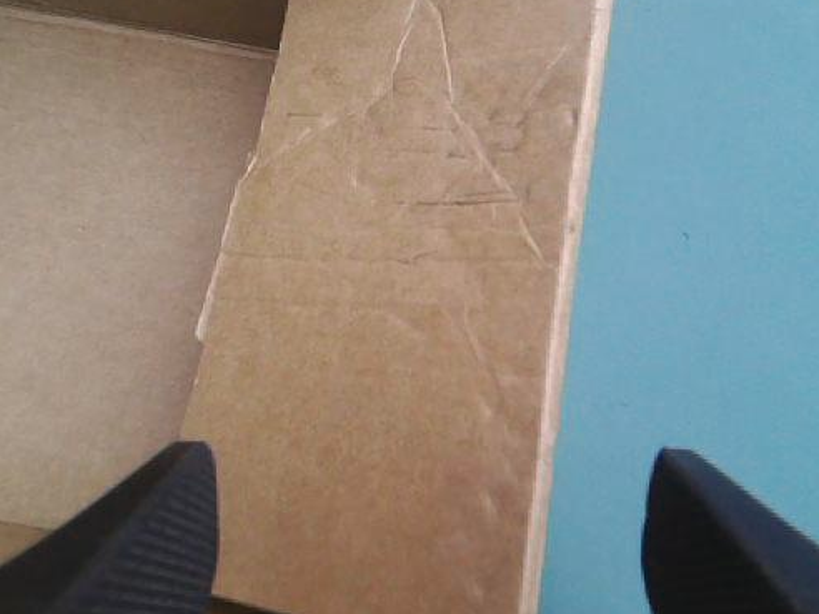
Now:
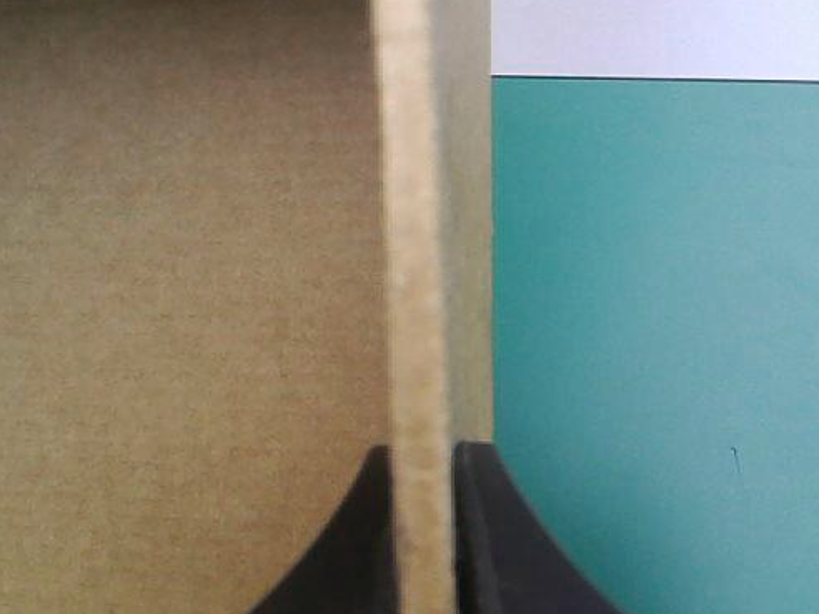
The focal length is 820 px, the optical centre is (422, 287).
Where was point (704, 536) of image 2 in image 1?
[634, 342]
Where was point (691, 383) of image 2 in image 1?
[640, 150]
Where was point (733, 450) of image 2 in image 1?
[680, 240]
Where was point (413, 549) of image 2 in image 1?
moved
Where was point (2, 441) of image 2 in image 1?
out of view
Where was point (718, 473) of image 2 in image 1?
[659, 266]
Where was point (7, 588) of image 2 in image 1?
out of view
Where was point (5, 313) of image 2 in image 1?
out of view
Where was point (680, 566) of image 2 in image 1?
[599, 376]
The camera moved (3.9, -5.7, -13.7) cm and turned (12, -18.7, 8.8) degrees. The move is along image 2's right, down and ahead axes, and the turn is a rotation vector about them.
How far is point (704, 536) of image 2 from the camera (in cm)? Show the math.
Same point in image 1: (634, 342)
Lens distortion: small
With the camera's turn undone = (634, 342) rotated by (-12, 18.7, -8.8) degrees = (996, 480)
Shift in x = 996 - 704 = 292 px
Pixels from centre = 996 - 422 = 574 px
Depth = (focal length × move right - pixels from centre × move ahead) / shift = (820 × 3.9 - 574 × (-13.7)) / 292 = (3198 - (-7863.8)) / 292 = 11061.8 / 292 = 37.9 cm
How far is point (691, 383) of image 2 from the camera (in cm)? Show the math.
Same point in image 1: (640, 150)
Lens distortion: small
With the camera's turn undone = (640, 150) rotated by (-12, 18.7, -8.8) degrees = (944, 258)
Shift in x = 944 - 691 = 253 px
Pixels from centre = 944 - 422 = 522 px
Depth = (focal length × move right - pixels from centre × move ahead) / shift = (820 × 3.9 - 522 × (-13.7)) / 253 = (3198 - (-7151.4)) / 253 = 10349.4 / 253 = 40.9 cm
